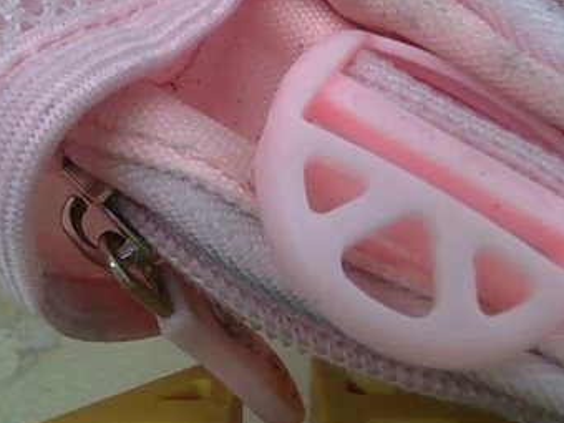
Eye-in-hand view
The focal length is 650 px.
Q: Can you tell how far point column 9, row 359 is from the camera? Measure in inches. Number only.
A: 6.8
Q: Which is closer to the camera if you compare point column 97, row 357 and point column 218, row 158?
A: point column 218, row 158
Q: Range to point column 337, row 158? Measure in inches. Number only.
A: 2.4
Q: depth from camera for point column 224, row 410
Measure in inches. Number only.
A: 3.0
Q: Camera distance of point column 224, row 165? Measure in inches. Number only.
A: 2.6
Q: Point column 10, row 417 is how far from the camera? Measure in inches. Number only.
A: 6.4
